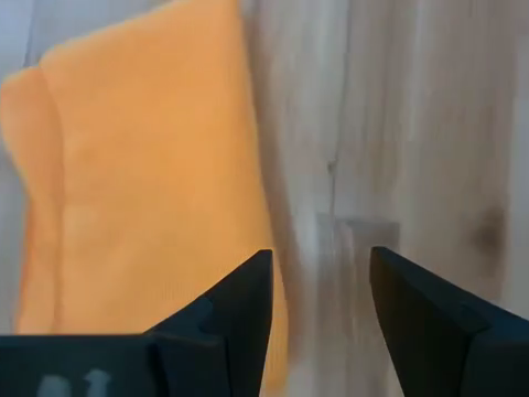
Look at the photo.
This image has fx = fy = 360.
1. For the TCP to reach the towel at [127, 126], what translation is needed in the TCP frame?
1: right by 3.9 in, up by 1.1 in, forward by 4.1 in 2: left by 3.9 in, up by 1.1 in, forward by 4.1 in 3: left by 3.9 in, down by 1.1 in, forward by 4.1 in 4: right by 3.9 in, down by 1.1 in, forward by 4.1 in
2
